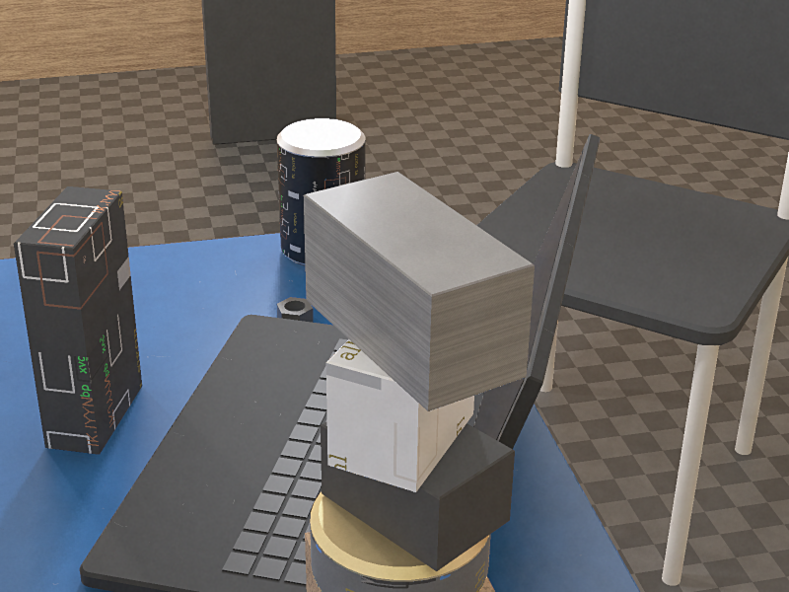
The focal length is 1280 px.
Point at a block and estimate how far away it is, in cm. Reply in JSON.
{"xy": [418, 288], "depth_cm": 48.0}
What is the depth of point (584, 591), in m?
0.755
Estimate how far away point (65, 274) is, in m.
0.794
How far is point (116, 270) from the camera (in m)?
0.860
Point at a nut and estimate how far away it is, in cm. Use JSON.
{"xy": [295, 310], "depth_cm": 102.2}
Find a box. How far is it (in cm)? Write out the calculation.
Location: (80, 317)
Endpoints: (65, 190), (92, 453)
Size in the image = sqrt((92 - 65)^2 + (453 - 190)^2) = 264 px
True size ≈ 17.7 cm
Distance = focal length * true size / size in the image = 1280 * 17.7 / 264 = 85.8 cm
